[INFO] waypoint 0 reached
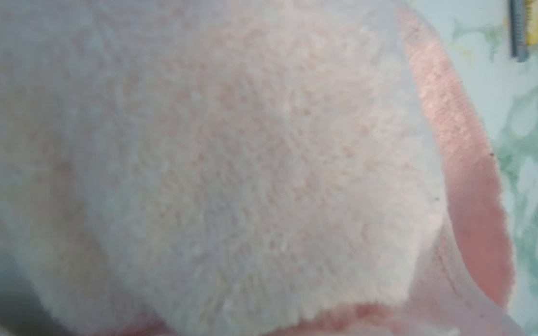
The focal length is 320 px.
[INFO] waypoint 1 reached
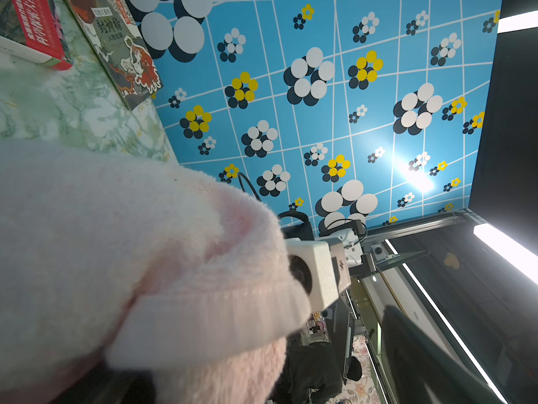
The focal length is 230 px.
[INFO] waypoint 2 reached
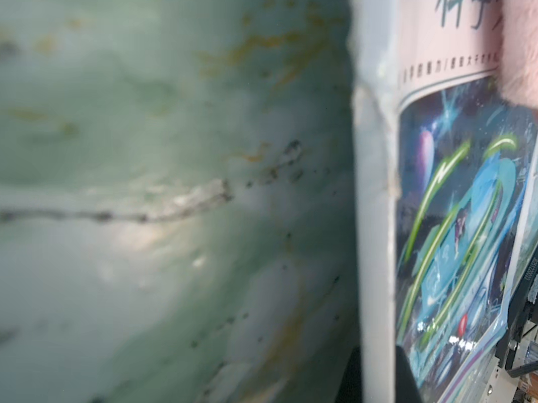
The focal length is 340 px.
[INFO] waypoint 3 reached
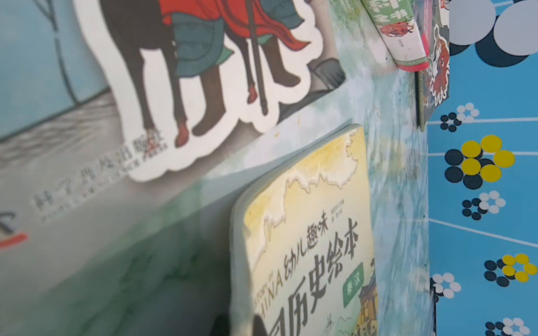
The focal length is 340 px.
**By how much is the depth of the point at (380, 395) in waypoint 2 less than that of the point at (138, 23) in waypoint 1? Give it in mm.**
497

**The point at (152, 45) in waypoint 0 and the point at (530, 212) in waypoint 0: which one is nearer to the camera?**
point at (152, 45) in waypoint 0

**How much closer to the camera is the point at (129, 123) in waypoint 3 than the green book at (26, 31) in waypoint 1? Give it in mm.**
196

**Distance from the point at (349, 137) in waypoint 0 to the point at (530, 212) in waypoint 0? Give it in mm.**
268

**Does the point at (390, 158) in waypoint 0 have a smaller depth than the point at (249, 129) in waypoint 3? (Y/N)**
Y

